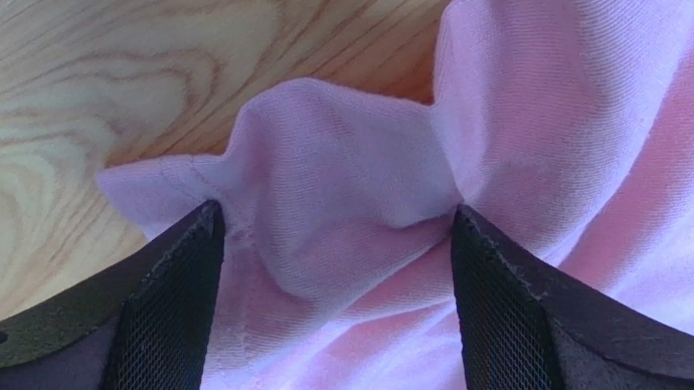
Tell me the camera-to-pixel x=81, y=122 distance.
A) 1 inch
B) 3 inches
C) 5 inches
C)
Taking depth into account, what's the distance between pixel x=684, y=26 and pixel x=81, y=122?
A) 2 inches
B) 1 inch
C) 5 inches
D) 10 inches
C)
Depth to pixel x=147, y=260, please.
4 inches
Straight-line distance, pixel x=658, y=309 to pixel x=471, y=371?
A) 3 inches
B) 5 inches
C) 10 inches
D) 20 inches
A)
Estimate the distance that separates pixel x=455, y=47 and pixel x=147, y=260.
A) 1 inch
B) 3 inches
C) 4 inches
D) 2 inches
B)
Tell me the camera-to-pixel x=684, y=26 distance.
5 inches
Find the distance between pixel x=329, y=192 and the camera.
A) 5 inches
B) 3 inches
A)
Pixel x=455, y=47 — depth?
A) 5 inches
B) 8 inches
A)
